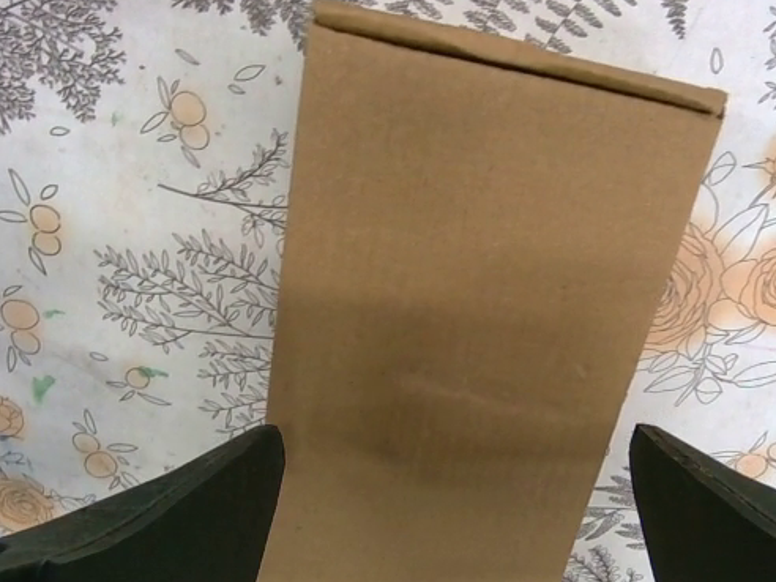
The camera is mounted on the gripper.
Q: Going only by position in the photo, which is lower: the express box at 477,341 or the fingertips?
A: the fingertips
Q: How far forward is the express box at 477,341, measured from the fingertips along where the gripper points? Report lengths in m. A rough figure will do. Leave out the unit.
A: 0.02
